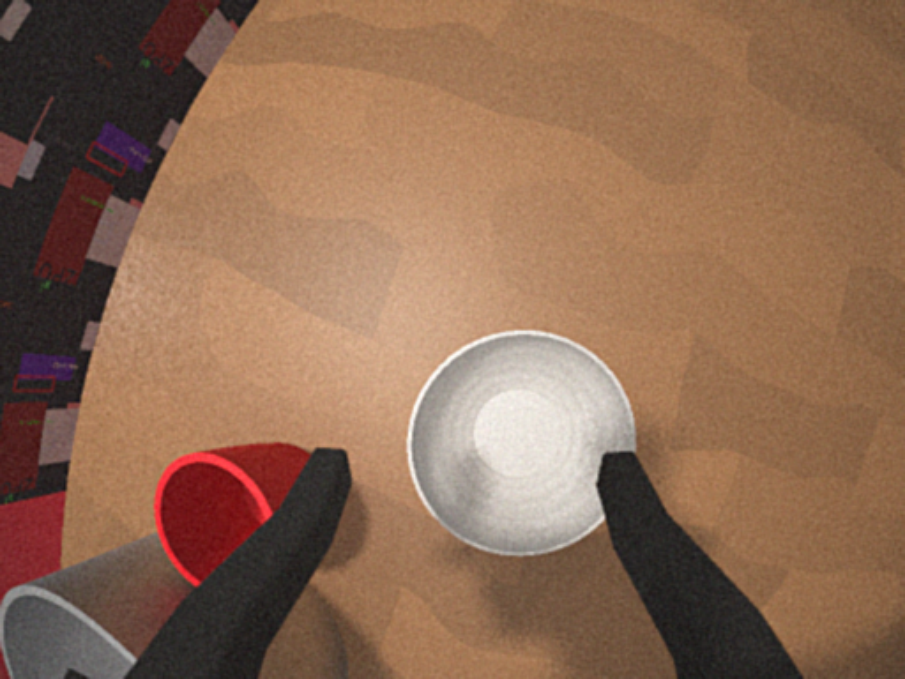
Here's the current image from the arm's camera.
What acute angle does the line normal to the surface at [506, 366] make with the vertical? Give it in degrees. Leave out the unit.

52

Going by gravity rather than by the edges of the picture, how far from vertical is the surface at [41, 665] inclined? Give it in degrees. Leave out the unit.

0

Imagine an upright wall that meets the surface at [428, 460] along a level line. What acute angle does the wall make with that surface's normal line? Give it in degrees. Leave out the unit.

69

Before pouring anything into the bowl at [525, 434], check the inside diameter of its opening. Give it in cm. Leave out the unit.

8.2

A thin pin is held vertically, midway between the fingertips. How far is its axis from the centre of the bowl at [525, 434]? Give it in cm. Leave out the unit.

1.5

